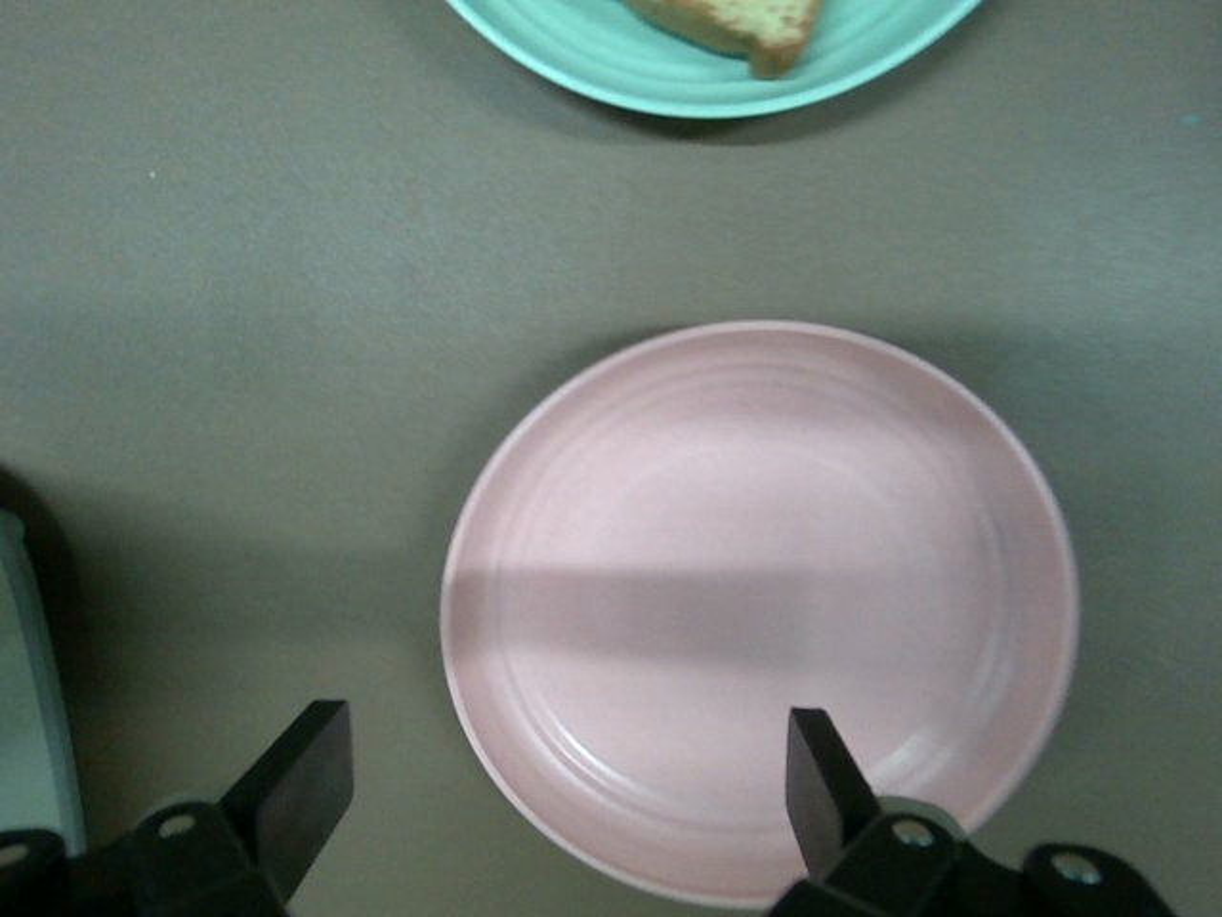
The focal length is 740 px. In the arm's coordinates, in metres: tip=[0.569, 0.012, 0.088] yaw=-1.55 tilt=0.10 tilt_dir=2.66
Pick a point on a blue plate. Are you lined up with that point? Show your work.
Blue plate: pixel (596, 48)
Where the gripper would land: (600, 597)
Gap right in the picture ~ 0.004 m
Gap up in the picture ~ 0.172 m
Picture right, in the arm's axes = (cos(yaw), sin(yaw)) = (cos(-1.55), sin(-1.55)) = (0.021, -1.000)
Picture up, in the arm's axes = (-sin(yaw), cos(yaw)) = (1.000, 0.021)
Move = gap right * picture right + gap up * picture up = 0.004 * (0.021, -1.000) + 0.172 * (1.000, 0.021) = (0.172, 0.000) m
Target = tip + move = (0.569, 0.012) + (0.172, 0.000) = (0.741, 0.012) m
Length of the move = sqrt(0.172**2 + 0.000**2) = 0.172 m
Lined up (within 0.02 m)? 0.172 >= 0.02, so no
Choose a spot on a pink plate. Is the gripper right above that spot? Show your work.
Pink plate: pixel (753, 520)
Where the gripper would land: (600, 597)
Gap right in the picture ~ 0.053 m
Gap up in the picture ~ 0.027 m
Picture right, in the arm's axes = (cos(yaw), sin(yaw)) = (cos(-1.55), sin(-1.55)) = (0.021, -1.000)
Picture up, in the arm's axes = (-sin(yaw), cos(yaw)) = (1.000, 0.021)
Move = gap right * picture right + gap up * picture up = 0.053 * (0.021, -1.000) + 0.027 * (1.000, 0.021) = (0.028, -0.052) m
Target = tip + move = (0.569, 0.012) + (0.028, -0.052) = (0.597, -0.040) m
Length of the move = sqrt(0.028**2 + (-0.052)**2) = 0.059 m
Lined up (within 0.02 m)? 0.059 >= 0.02, so no
